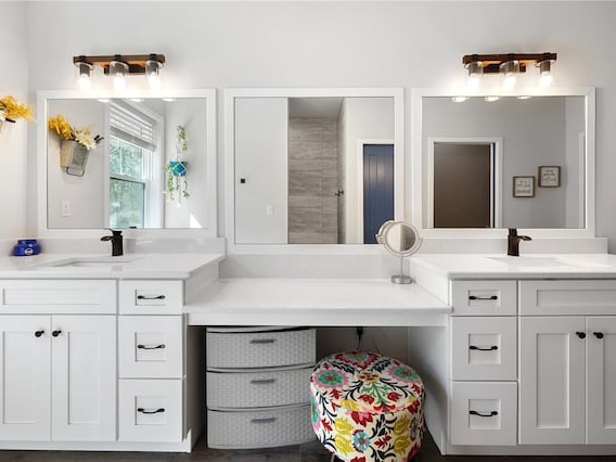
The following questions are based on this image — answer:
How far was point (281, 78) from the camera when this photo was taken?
207cm

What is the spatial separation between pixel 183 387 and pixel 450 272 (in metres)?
1.19

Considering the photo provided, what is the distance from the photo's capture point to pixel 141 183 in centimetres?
209

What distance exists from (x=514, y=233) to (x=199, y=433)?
74.5 inches

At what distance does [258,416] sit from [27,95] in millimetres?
2102

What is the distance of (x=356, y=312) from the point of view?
1.54 metres

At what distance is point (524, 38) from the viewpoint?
206cm

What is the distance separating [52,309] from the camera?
1.53 m

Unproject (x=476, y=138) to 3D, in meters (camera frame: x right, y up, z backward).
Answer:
(0.93, 0.51, -2.07)

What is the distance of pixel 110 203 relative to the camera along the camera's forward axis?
209 centimetres

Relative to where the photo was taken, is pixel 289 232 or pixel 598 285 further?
pixel 289 232

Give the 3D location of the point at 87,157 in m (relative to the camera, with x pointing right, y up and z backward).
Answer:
(-1.24, 0.41, -2.11)

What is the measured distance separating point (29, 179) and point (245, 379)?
1.66 m

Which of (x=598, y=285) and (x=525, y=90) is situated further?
(x=525, y=90)

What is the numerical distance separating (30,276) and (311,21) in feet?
6.03

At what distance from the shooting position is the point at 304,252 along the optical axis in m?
2.09

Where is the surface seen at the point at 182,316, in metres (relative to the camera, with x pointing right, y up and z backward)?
(-0.51, -0.35, -1.54)

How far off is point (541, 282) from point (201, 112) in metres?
1.85

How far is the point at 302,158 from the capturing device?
204 cm

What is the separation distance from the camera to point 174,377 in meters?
1.53

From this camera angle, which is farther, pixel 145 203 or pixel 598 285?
pixel 145 203
